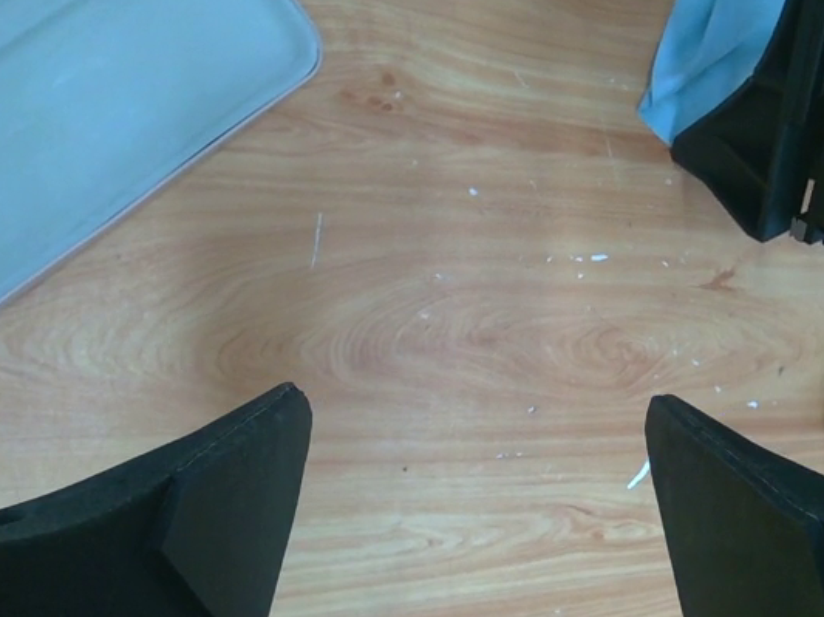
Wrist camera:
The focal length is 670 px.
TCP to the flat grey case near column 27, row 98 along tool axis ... 120 mm
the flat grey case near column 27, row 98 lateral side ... left
